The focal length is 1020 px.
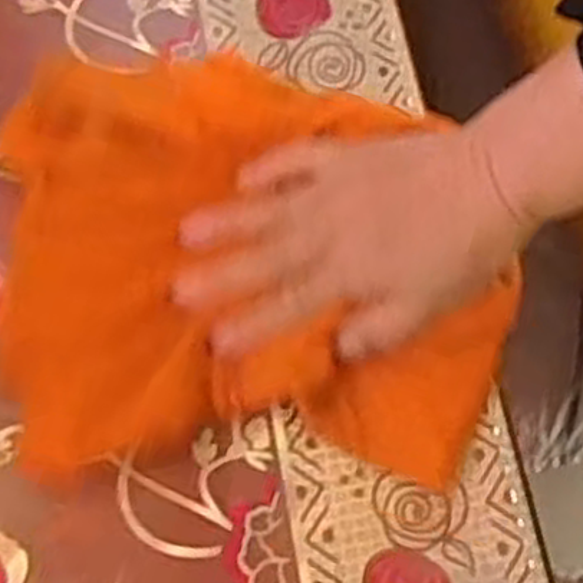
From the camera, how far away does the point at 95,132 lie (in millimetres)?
462

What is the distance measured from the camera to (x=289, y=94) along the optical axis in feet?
1.605

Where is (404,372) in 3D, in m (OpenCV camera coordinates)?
(0.049, 0.035, 0.447)

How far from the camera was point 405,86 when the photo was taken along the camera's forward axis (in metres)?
0.515

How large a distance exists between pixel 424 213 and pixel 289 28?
0.489 ft

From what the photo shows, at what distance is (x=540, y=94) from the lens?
412 millimetres

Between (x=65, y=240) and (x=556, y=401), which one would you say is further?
(x=556, y=401)

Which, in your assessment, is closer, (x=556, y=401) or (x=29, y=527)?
(x=29, y=527)

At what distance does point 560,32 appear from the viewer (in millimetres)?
850

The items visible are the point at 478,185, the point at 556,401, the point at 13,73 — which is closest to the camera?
the point at 478,185

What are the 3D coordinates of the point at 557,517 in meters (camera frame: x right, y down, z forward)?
(0.296, 0.251, 1.137)

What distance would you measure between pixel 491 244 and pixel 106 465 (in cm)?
19.2

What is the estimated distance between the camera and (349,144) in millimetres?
471

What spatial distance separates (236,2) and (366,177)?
0.144 meters

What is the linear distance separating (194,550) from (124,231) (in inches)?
5.61

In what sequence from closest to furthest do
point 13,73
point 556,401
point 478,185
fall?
point 478,185, point 13,73, point 556,401

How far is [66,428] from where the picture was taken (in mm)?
453

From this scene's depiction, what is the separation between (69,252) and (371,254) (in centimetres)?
13.4

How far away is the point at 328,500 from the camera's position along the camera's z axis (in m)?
0.449

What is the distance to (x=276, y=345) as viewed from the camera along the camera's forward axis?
450mm

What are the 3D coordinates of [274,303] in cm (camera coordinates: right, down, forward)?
(-0.7, 0.5, 45.7)

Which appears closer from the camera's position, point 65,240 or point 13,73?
point 65,240

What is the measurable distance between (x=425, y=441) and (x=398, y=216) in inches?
3.87
